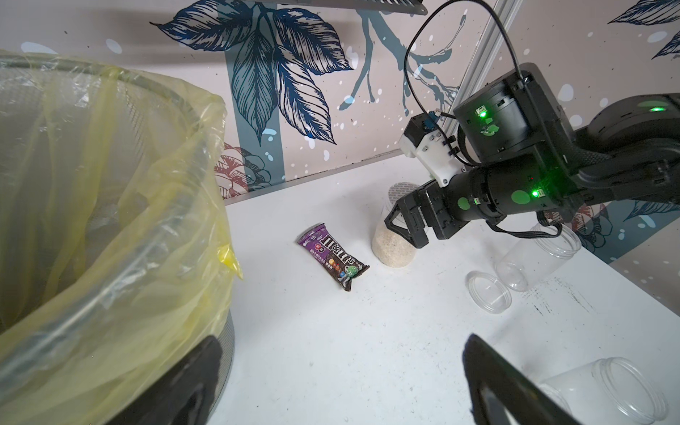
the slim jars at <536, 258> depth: 39 cm
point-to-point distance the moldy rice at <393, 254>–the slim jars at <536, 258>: 23 cm
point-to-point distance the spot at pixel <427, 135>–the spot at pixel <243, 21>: 32 cm
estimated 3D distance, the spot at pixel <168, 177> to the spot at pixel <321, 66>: 44 cm
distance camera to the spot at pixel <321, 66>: 47 cm
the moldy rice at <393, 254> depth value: 42 cm
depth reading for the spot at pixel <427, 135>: 31 cm
